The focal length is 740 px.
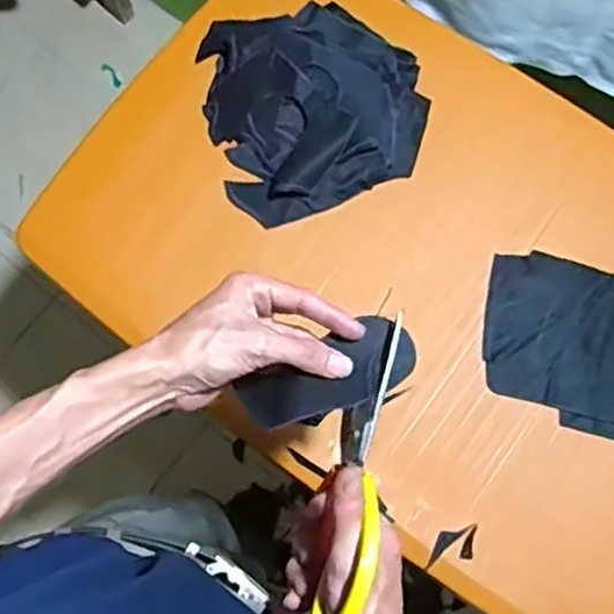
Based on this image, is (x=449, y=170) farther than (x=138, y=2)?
No

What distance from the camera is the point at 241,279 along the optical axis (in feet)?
1.640

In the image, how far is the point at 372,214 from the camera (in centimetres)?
77.5

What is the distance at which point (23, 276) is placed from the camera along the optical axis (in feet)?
4.971

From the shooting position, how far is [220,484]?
1.418m

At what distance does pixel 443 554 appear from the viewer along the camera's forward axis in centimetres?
68.6

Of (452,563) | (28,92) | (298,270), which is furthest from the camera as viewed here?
(28,92)

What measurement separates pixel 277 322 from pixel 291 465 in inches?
8.36

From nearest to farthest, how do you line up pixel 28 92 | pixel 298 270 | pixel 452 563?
pixel 452 563 < pixel 298 270 < pixel 28 92

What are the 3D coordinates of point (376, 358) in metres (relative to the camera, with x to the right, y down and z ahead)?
(0.047, 0.036, 0.507)

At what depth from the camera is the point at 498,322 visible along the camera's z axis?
748mm

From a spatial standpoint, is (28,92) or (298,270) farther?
(28,92)

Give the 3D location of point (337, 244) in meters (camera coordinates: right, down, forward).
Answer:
(0.032, -0.064, 0.768)

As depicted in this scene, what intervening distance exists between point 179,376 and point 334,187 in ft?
1.205

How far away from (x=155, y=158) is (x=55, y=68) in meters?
1.014

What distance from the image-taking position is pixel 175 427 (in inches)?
56.56

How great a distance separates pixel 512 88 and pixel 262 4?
0.944ft

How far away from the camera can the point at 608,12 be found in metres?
0.803

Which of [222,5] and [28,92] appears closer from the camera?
[222,5]

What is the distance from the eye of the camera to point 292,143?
77.8 cm

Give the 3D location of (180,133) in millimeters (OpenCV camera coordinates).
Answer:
(-134, -184, 789)

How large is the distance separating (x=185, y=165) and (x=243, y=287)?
1.089 ft

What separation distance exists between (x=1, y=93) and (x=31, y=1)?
209 millimetres
